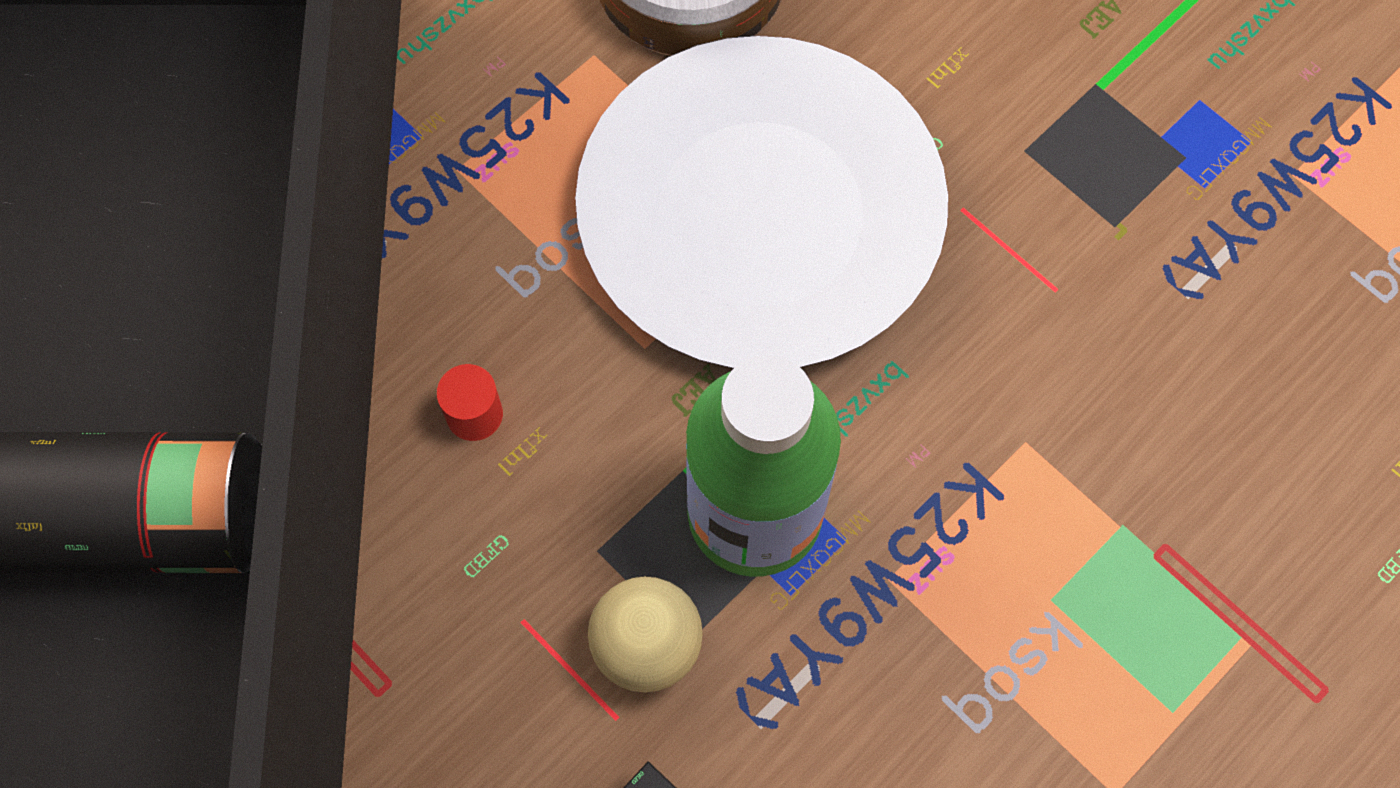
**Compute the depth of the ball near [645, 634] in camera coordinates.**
roughly 61.0 centimeters

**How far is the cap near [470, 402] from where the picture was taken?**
roughly 65.9 centimeters

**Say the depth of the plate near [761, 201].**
roughly 71.5 centimeters

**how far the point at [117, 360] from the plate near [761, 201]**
roughly 27.4 centimeters

